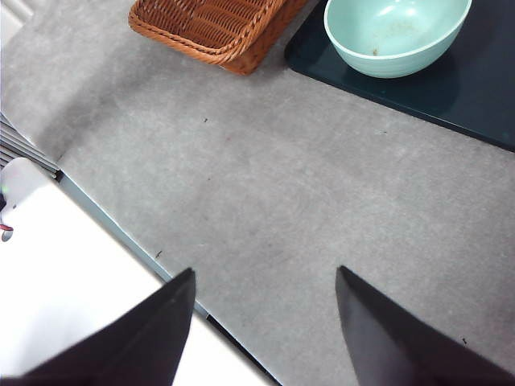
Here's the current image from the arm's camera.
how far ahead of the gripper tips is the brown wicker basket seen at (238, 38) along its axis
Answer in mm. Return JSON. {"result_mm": 279}
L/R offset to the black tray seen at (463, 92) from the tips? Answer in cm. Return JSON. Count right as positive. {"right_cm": 17.4}
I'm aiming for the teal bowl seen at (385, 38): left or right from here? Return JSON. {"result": "right"}
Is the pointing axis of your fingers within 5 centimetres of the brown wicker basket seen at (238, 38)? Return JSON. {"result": false}
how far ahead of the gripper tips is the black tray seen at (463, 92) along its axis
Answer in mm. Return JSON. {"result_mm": 223}
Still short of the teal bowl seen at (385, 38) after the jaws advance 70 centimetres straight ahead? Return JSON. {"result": false}
